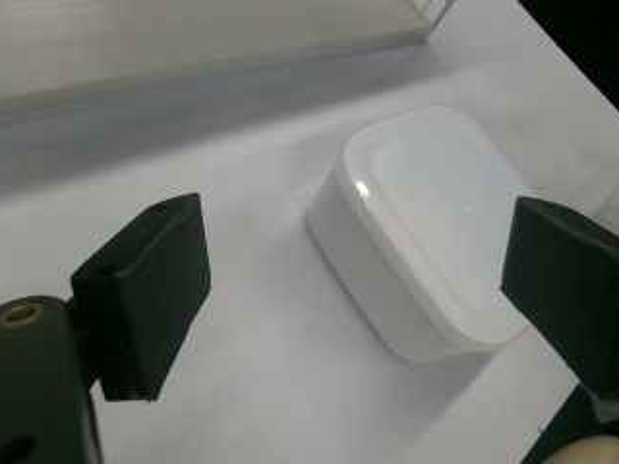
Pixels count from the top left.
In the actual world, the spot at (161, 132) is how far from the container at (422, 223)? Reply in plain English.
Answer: It's about 6.0 inches.
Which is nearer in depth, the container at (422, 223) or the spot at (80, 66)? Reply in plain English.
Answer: Should be the container at (422, 223).
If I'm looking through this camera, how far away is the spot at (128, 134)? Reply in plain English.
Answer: Its depth is about 9.2 inches.
